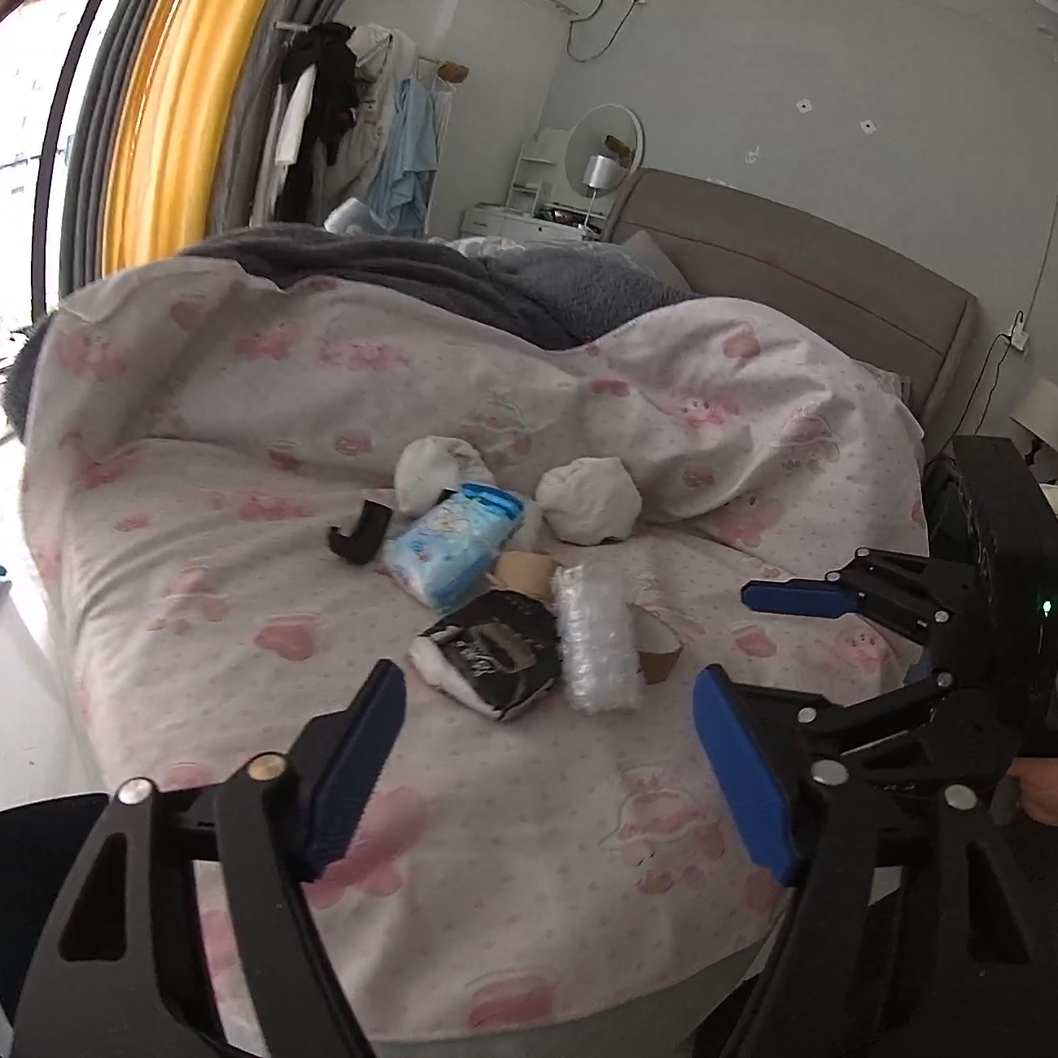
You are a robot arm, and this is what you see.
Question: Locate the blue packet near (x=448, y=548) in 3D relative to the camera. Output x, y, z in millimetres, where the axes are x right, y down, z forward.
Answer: -50, 5, 254

